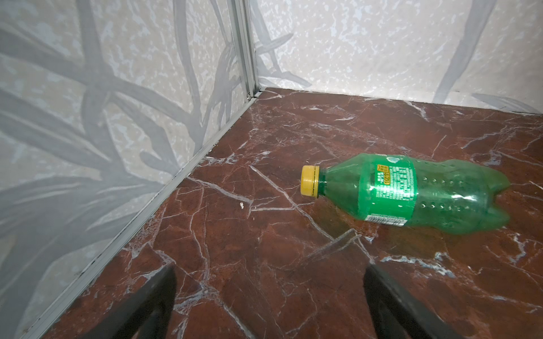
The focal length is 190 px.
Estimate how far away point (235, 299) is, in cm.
16.2
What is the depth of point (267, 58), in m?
0.436
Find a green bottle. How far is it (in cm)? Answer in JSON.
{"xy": [393, 189], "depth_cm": 15.9}
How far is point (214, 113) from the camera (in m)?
0.403
